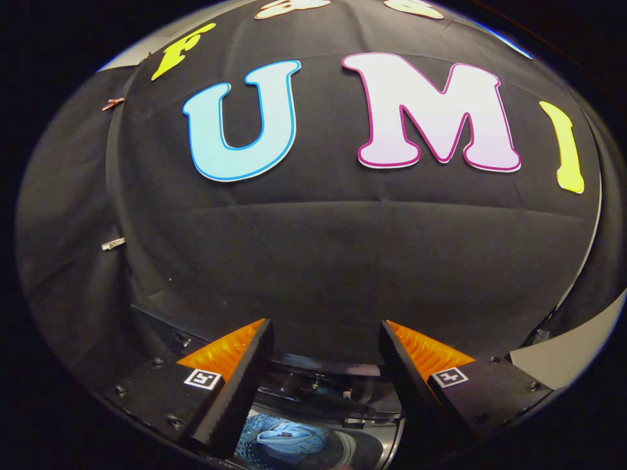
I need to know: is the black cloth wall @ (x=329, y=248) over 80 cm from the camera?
No
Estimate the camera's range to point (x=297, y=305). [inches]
21
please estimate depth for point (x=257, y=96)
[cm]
35
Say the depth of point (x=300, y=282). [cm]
49
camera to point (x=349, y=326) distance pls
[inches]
20
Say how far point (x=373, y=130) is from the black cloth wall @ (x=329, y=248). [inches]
11
